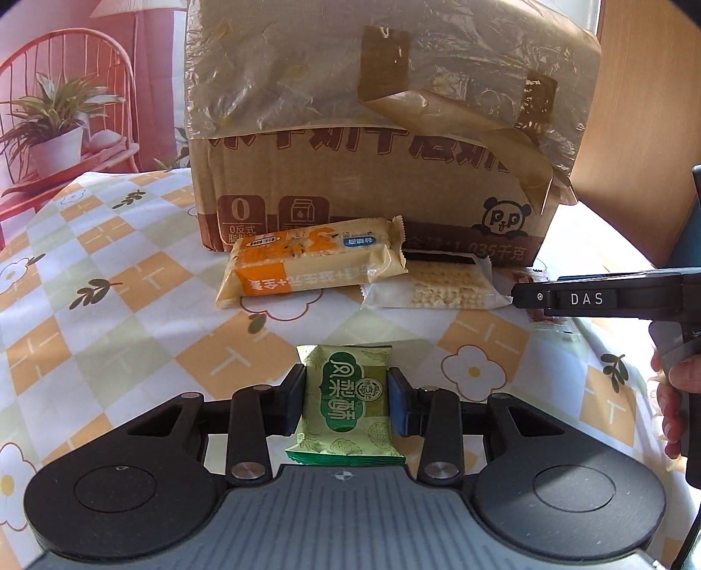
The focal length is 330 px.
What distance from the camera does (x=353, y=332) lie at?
199 mm

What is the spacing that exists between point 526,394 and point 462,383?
43 mm

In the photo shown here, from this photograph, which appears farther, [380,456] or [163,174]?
[163,174]

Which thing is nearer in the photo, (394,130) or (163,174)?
(394,130)

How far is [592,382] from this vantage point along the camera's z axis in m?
0.176

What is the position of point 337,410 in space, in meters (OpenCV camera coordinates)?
(-0.003, 0.047, 0.130)

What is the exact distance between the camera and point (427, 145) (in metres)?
0.193

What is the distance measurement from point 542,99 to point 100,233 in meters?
0.400

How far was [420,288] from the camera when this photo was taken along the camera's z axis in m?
0.208

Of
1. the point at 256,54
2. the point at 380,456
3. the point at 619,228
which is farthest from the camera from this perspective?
the point at 619,228

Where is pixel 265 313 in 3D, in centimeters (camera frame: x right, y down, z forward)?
(-5.0, 1.1, 20.4)

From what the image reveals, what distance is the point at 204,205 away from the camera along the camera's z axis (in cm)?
21.1

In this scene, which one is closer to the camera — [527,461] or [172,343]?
[527,461]

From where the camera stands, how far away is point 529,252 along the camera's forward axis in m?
0.256

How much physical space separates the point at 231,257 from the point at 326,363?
0.105m

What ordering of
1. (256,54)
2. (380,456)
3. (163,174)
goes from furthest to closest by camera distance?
1. (163,174)
2. (256,54)
3. (380,456)

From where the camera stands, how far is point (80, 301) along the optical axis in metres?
0.190

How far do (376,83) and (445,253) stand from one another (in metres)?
0.132

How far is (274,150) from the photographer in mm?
190

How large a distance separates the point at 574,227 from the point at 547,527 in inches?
18.13

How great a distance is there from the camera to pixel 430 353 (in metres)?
0.190

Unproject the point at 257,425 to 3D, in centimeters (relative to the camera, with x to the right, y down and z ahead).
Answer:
(-2.3, 3.3, 7.8)

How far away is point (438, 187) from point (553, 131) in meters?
0.102
